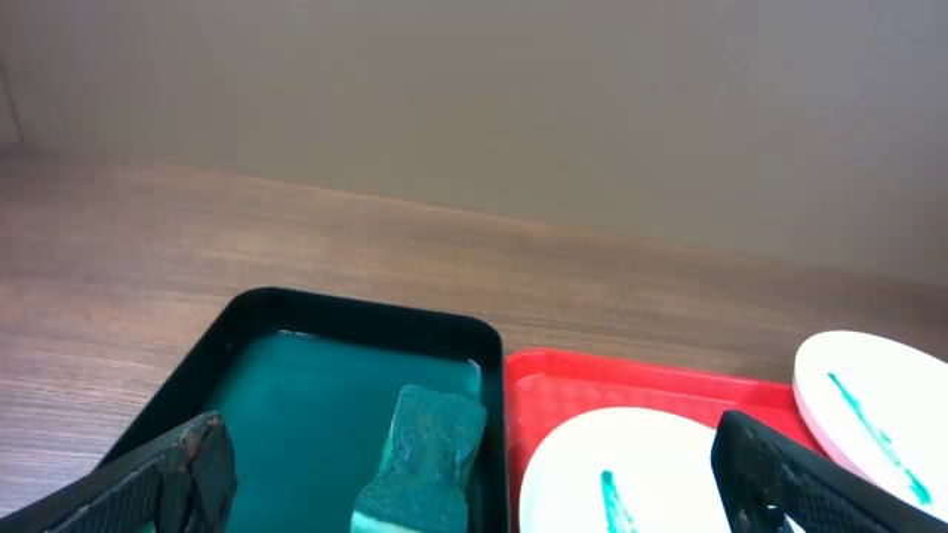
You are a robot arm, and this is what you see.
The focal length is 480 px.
the glossy dark green tray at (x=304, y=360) L/R of the jaws	left
distance, fingertips to the sponge	15.9 centimeters
the glossy dark green tray camera range	33.6 centimeters
